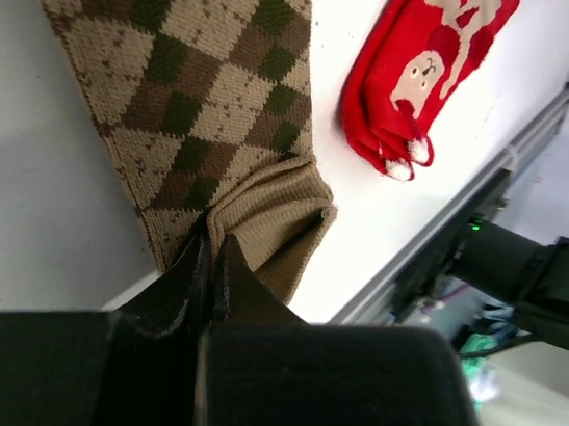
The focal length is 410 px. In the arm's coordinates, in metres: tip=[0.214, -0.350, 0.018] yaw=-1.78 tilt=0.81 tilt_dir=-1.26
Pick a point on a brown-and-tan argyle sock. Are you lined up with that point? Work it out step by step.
Brown-and-tan argyle sock: pixel (184, 34)
Spot straight below the gripper: (202, 230)
Error right in the image ≈ -0.012 m
Error up in the image ≈ 0.073 m
Image right, in the arm's axes = (cos(yaw), sin(yaw)) = (cos(-1.78), sin(-1.78)) = (-0.208, -0.978)
Image up, in the arm's axes = (-sin(yaw), cos(yaw)) = (0.978, -0.208)
Move = error right · image right + error up · image up = -0.012 · (-0.208, -0.978) + 0.073 · (0.978, -0.208) = (0.074, -0.003) m
Goal = tip + move = (0.214, -0.350) + (0.074, -0.003) = (0.288, -0.353) m
Length of the move = √(0.074² + (-0.003)²) = 0.074 m
Lined up (within 0.02 m)? 0.074 ≥ 0.02, so no
